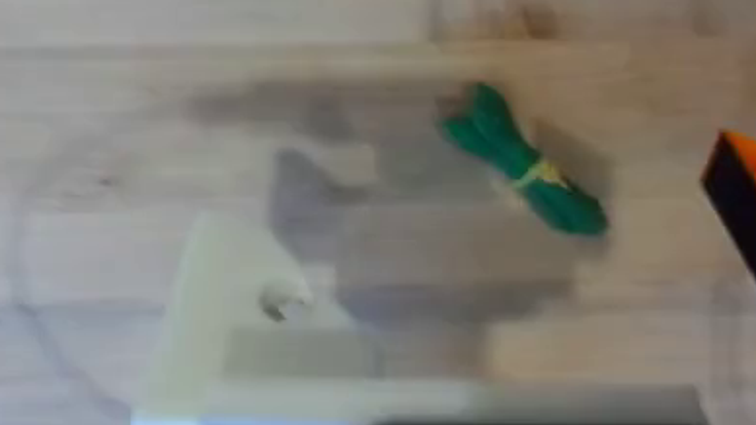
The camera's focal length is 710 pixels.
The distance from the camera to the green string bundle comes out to 37 centimetres.
